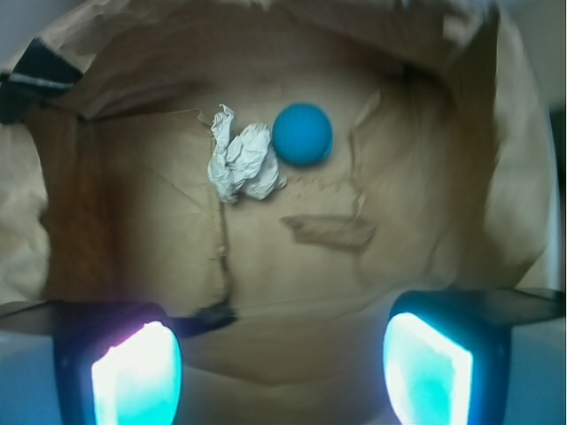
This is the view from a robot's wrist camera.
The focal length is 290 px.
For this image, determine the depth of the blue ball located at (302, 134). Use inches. Maybe 7.1 inches.
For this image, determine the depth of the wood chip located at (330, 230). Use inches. Maybe 8.1 inches.
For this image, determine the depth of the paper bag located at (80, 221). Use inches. Maybe 8.0 inches.
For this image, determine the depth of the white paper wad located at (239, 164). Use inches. Maybe 6.8 inches.
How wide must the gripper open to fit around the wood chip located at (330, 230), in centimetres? About 2.2 centimetres, judging by the image.
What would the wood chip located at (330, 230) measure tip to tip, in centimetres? I'd guess 5.6 centimetres.
